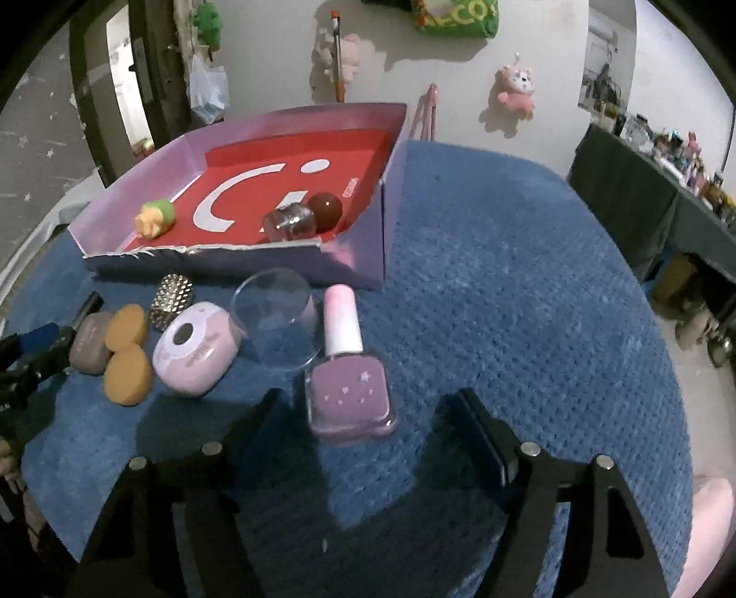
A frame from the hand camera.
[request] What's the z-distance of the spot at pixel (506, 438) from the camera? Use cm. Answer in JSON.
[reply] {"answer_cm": 7.6}
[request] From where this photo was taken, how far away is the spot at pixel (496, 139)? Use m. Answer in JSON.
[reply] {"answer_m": 1.001}
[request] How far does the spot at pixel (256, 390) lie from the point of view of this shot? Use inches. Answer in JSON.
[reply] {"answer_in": 4.9}
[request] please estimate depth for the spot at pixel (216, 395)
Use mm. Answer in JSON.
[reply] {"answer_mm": 122}
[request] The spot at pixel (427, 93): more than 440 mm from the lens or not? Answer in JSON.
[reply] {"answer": true}
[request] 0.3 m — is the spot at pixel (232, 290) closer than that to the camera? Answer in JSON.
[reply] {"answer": true}
